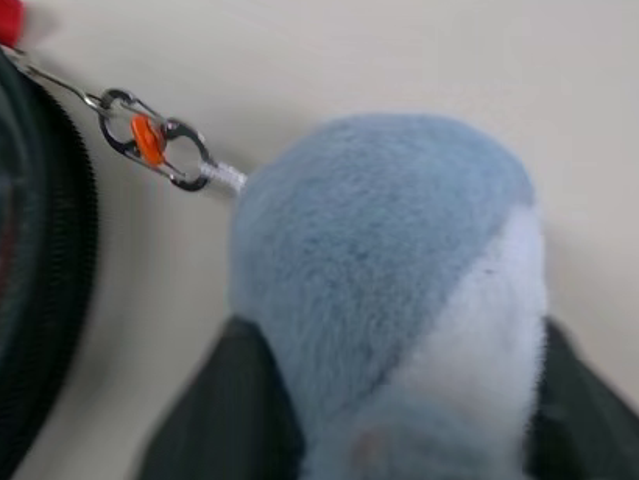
range delta the small metal clip at 148,141 minus the blue-grey plush charm at 385,290: 60 millimetres
camera distance point 35,276 minus point 504,320: 36 millimetres
point 555,342 camera distance: 75 millimetres
